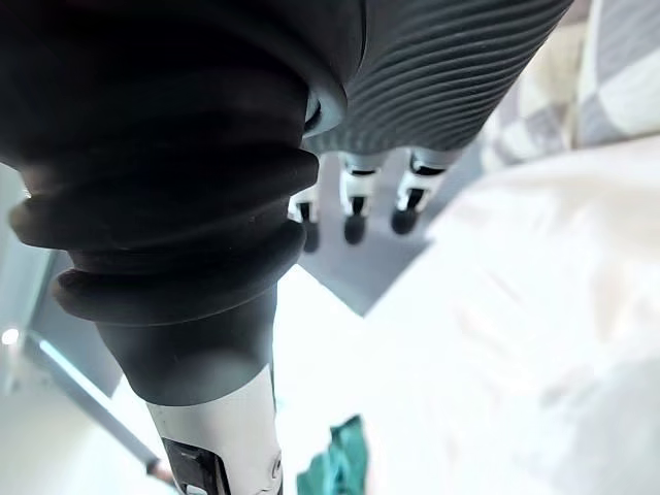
I want to know how far the spot at pixel (251, 101) is from the camera. [inches]
Answer:
2.0
Find the depth of the spot at pixel (514, 18). [inches]
Answer:
2.8
In terms of distance from the camera, by what margin does the spot at pixel (193, 438) exceed the spot at pixel (121, 117), in inches?
Answer:
1.4
Checking: how far is the spot at pixel (623, 69) from the spot at pixel (121, 117), in inches?
Answer:
15.7
Which is the more faraway one, the spot at pixel (623, 69) or the spot at pixel (653, 402)?
Answer:
spot at pixel (623, 69)
What's the 3D distance the spot at pixel (193, 438) to the spot at pixel (178, 110), in inches?
Answer:
3.0
Estimate the camera's range to the spot at pixel (178, 110). [inches]
Answer:
1.8
